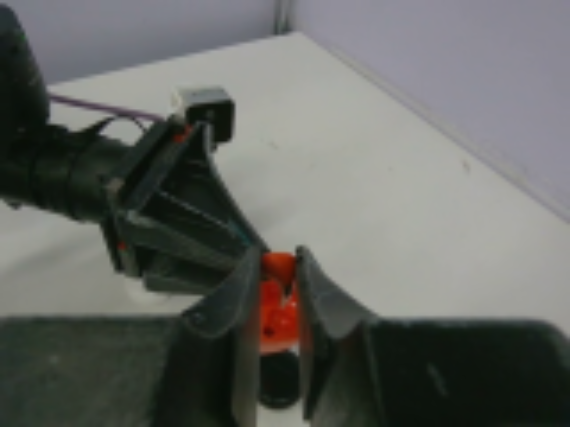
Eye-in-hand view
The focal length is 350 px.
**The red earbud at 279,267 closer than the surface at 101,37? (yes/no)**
yes

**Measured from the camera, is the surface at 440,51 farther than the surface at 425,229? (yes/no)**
yes

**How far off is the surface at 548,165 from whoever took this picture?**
approximately 46.8 centimeters

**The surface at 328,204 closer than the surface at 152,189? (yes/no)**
no

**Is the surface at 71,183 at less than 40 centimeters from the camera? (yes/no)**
yes

